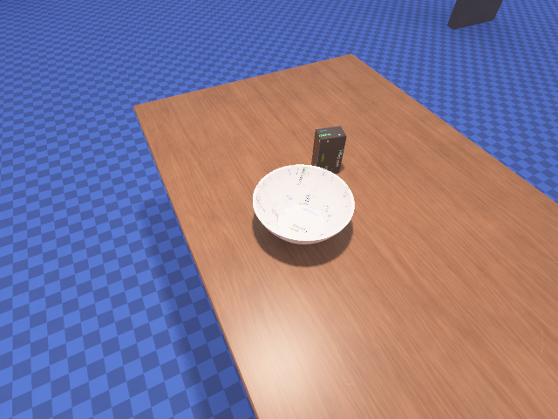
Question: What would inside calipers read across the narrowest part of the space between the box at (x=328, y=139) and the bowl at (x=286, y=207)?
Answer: 32 millimeters

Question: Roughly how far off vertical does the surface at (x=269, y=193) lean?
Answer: 31 degrees

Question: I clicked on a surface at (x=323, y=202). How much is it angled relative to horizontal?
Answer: 54 degrees

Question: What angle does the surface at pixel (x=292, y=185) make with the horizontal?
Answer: 57 degrees

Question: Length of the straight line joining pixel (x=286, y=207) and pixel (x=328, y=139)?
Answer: 121 millimeters

